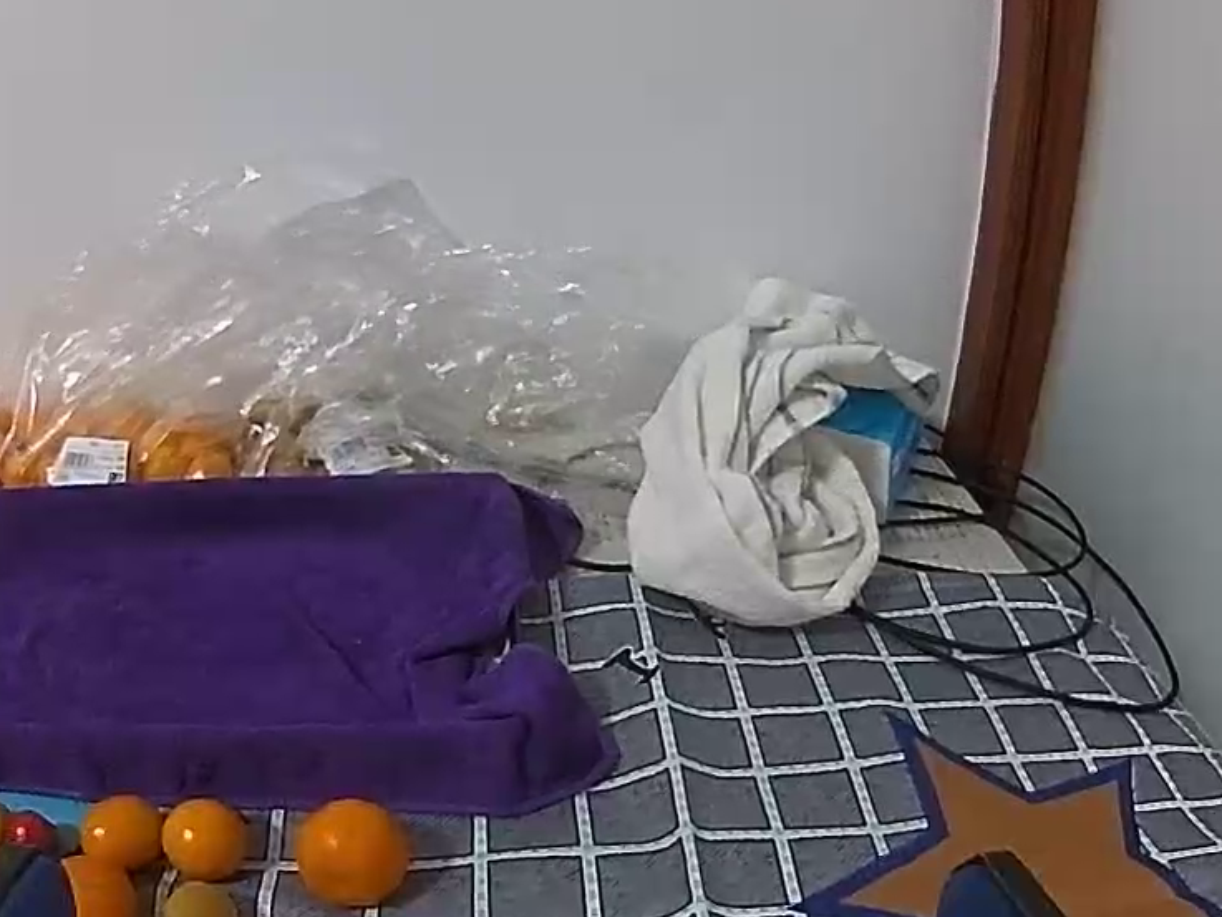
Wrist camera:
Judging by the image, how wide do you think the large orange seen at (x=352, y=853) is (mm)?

I'd put it at 44 mm.

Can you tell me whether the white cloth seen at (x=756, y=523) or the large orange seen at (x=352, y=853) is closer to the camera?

The large orange, it seems.

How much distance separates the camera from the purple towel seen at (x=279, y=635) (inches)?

20.0 in from the camera.

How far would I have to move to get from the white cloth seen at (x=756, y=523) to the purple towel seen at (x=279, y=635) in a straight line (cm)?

It's about 24.5 cm.

